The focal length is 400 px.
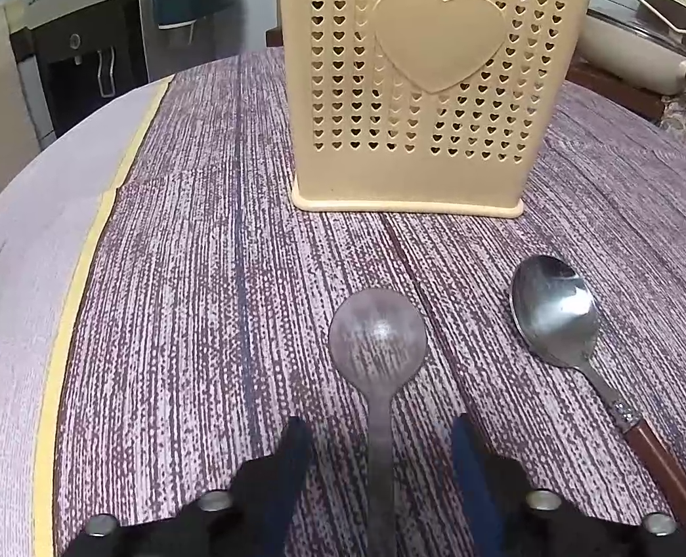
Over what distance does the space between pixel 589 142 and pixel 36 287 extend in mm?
435

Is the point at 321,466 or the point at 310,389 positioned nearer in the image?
the point at 321,466

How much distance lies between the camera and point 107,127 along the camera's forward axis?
0.33 metres

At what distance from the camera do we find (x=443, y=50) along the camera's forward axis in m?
0.15

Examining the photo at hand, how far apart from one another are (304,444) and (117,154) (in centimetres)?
28.9

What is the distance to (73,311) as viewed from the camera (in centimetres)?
16.5

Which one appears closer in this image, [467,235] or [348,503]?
[348,503]

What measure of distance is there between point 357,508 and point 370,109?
0.16 metres

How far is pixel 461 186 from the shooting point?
20.2cm

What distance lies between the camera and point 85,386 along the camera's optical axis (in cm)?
13.6

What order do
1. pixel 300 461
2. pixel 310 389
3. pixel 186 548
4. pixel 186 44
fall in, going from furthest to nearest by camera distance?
pixel 186 44, pixel 310 389, pixel 300 461, pixel 186 548

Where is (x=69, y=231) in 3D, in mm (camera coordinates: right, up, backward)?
(-173, 34, -211)

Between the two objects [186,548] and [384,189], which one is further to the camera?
[384,189]

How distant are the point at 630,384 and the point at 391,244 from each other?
128mm

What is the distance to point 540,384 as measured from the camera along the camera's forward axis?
0.14 metres

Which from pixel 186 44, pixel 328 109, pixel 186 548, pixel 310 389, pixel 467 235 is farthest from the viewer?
pixel 186 44

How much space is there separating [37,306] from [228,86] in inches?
11.88

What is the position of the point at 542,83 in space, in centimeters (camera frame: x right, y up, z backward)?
(9.0, 9.4, -15.6)

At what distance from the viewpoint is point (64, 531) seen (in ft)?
0.31

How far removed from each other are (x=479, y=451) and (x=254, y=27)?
92.1 centimetres

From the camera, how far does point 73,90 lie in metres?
0.65

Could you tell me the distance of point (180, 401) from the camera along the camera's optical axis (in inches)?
5.26

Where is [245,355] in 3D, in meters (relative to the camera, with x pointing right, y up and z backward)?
(-0.038, -0.029, -0.148)
